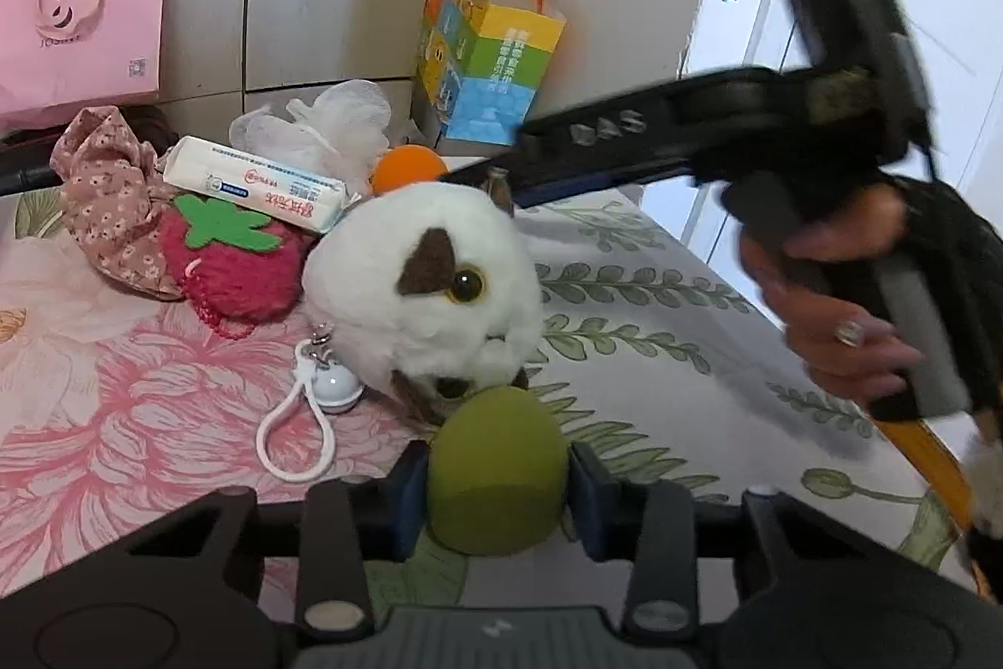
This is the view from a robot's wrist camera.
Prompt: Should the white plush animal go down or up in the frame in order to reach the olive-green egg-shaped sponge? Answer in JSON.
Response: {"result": "down"}

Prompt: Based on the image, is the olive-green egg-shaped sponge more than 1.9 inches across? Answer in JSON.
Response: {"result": false}

